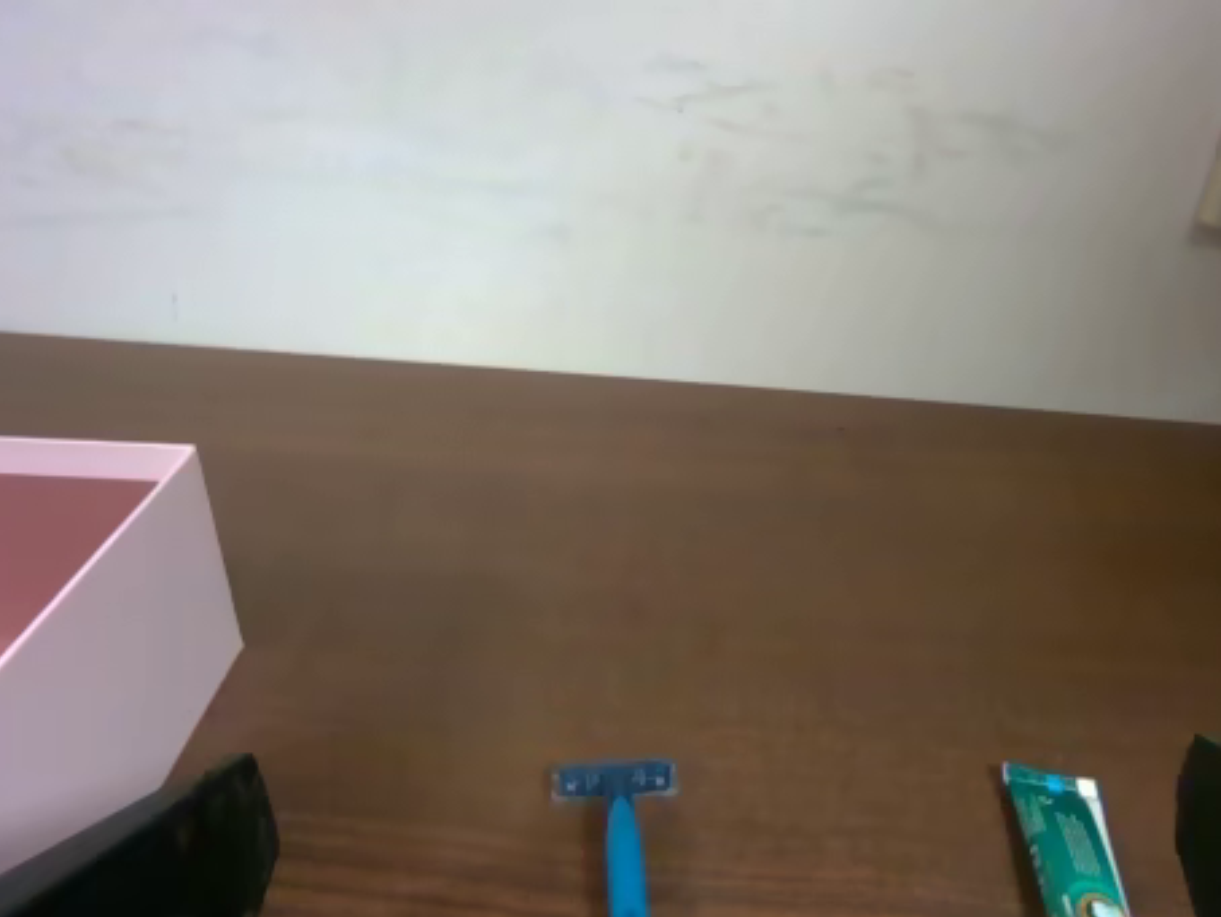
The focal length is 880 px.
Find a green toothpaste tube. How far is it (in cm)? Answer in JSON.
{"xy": [1060, 816], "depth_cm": 30.0}
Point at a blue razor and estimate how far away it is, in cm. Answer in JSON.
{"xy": [619, 781], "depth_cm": 30.1}
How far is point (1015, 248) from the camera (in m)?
0.587
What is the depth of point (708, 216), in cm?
57.9
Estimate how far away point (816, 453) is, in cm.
55.3
